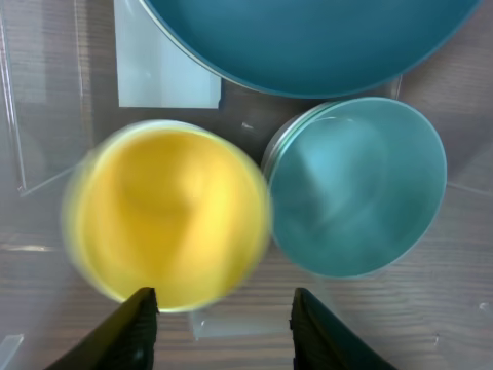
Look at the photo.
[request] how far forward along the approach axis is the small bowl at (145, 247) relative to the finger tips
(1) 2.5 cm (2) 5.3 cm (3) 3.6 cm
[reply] 2
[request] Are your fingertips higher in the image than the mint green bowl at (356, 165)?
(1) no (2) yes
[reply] 1
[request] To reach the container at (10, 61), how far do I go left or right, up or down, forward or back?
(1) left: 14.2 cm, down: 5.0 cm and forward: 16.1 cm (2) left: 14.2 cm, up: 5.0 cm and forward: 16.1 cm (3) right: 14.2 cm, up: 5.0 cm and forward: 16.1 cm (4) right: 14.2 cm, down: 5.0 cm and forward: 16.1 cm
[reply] 2
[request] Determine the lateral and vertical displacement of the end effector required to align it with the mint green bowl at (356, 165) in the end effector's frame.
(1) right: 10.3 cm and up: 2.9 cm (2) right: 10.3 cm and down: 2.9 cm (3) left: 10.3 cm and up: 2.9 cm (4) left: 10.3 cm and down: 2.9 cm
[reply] 2
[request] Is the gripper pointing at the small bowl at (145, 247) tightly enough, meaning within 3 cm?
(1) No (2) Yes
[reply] 1
